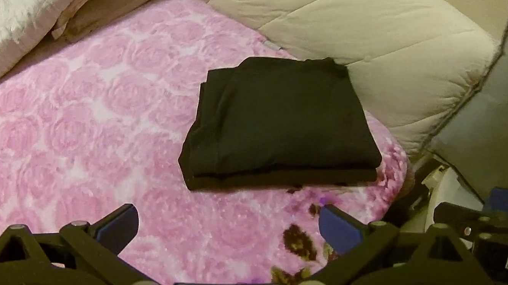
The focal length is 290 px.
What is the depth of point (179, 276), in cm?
40.1
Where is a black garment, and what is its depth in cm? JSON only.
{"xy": [278, 124], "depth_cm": 50.5}
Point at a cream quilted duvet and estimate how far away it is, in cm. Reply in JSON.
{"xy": [330, 6], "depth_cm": 56.0}
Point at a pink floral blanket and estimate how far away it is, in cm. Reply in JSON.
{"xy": [55, 139], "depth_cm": 55.2}
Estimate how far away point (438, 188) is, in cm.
50.2
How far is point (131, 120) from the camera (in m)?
0.589
